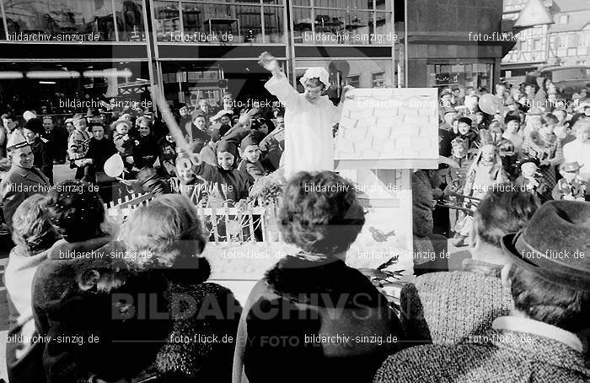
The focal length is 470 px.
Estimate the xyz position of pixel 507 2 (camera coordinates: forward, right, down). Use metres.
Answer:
(18.59, 8.44, -7.47)

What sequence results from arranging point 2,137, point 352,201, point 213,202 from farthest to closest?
1. point 2,137
2. point 213,202
3. point 352,201

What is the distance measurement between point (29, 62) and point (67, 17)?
1.49 metres

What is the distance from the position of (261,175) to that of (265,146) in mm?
2004

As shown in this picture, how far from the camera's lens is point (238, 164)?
6.25 m

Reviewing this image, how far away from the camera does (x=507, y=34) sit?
16312 millimetres

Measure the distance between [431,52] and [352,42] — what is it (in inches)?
99.8

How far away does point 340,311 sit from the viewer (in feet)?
5.05

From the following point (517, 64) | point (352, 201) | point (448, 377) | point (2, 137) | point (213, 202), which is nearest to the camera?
point (448, 377)

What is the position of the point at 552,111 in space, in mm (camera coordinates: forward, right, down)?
(7578, 4163, -1288)

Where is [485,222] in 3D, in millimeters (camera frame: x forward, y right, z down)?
(1799, 729, 118)

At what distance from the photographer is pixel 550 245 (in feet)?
3.81

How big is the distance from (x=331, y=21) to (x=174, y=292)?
13.3 metres

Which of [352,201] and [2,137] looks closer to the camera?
[352,201]

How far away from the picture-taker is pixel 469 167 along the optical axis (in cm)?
513

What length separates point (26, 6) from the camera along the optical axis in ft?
33.0

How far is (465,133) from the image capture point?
20.8 feet

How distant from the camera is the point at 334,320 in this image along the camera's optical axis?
1535 mm

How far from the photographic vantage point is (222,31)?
1220 cm

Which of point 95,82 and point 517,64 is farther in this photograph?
point 517,64

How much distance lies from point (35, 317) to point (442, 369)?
63.4 inches

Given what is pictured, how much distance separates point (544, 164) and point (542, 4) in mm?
9408

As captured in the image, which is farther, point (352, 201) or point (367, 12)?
point (367, 12)
